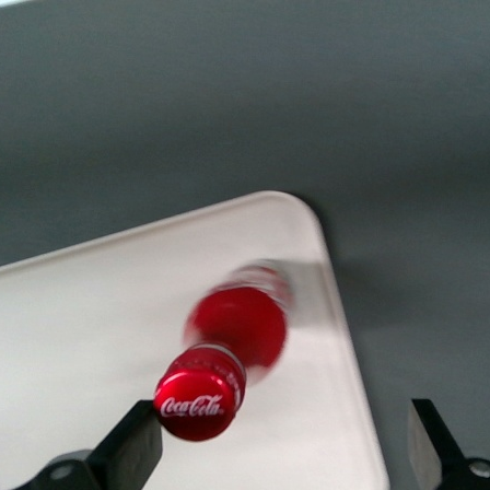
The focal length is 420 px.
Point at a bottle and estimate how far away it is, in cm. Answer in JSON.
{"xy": [234, 334], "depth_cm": 17.9}
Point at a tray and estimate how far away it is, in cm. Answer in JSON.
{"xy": [67, 334], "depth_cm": 32.8}
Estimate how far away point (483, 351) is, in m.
0.315
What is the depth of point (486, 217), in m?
0.301
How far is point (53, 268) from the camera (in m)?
0.322
